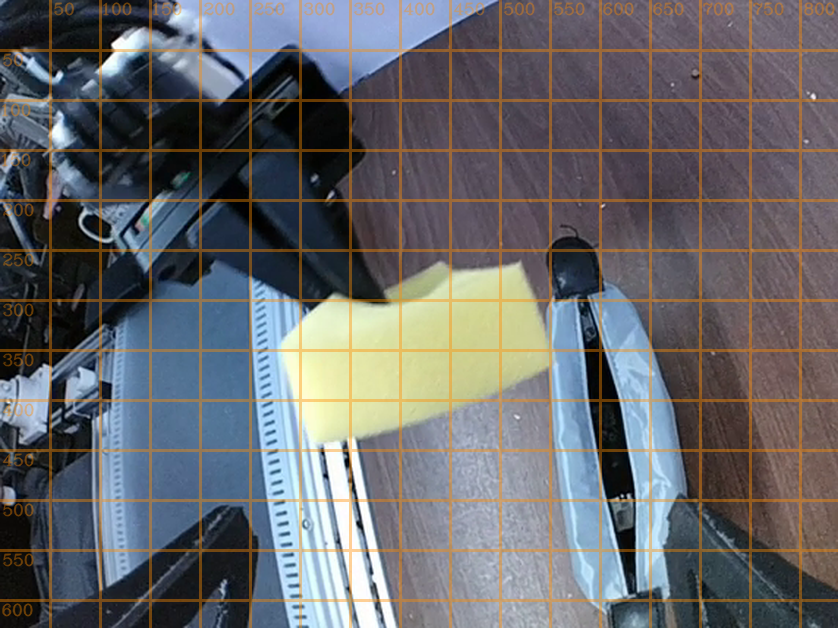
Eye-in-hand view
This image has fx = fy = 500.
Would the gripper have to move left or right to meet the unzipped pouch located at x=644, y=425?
right
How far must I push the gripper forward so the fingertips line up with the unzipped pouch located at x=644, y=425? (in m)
0.14m
